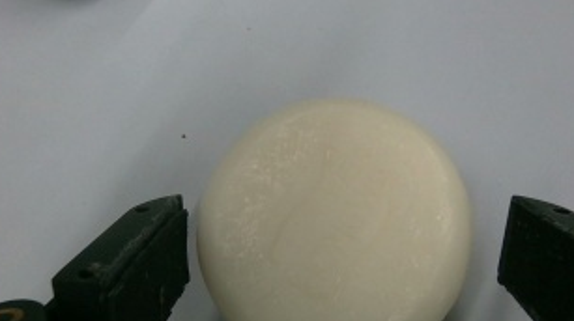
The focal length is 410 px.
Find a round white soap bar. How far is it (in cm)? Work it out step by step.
Pixel: (333, 219)
Edges: (199, 236), (470, 236)
Apparent span = 470 − 199 = 271 px
True span ≈ 6.2 cm
Distance from the camera = focal length × true span / apparent span = 410 × 6.2 / 271 = 9.4 cm
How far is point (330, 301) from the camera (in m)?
0.09
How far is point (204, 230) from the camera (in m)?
0.09
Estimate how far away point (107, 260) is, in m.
0.07
